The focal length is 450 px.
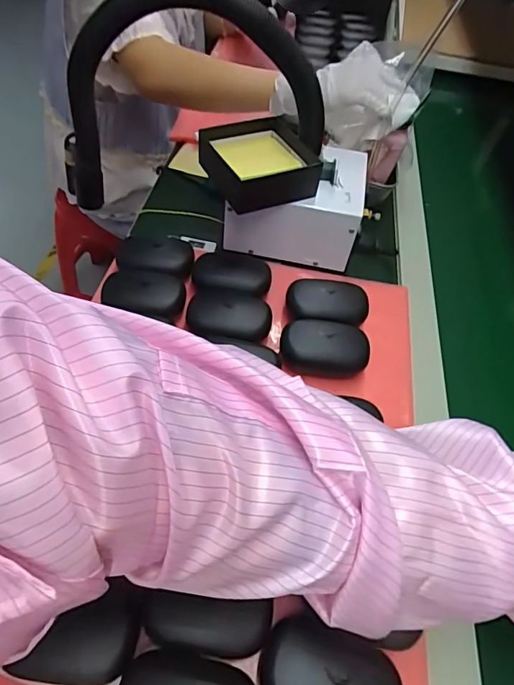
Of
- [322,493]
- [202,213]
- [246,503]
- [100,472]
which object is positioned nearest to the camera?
[100,472]

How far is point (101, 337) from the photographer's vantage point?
153mm

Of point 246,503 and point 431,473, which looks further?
point 431,473

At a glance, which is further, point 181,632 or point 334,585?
point 181,632

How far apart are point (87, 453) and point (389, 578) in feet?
0.509

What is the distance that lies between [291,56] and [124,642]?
19.56 inches

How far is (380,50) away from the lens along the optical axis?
24.69 inches

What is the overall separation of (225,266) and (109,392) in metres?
0.374

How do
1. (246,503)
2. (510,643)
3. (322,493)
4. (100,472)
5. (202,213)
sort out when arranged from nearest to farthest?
1. (100,472)
2. (246,503)
3. (322,493)
4. (202,213)
5. (510,643)

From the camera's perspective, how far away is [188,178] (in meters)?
0.665

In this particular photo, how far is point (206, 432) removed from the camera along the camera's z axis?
0.181m

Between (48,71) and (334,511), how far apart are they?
0.998m

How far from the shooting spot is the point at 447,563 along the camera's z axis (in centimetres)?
22.6

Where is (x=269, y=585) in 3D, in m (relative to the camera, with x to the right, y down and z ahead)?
(0.005, 0.111, 0.207)

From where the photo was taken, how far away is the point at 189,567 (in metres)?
0.184

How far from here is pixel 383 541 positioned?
8.29 inches

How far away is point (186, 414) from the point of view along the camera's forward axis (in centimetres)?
17.9

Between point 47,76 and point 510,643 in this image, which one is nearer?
point 510,643

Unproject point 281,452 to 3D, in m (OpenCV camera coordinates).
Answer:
(0.011, 0.049, 0.202)

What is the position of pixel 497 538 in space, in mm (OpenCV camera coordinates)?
(118, 96, 229)

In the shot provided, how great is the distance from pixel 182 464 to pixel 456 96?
1150mm

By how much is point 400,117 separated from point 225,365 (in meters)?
0.482

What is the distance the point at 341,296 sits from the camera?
0.480 metres
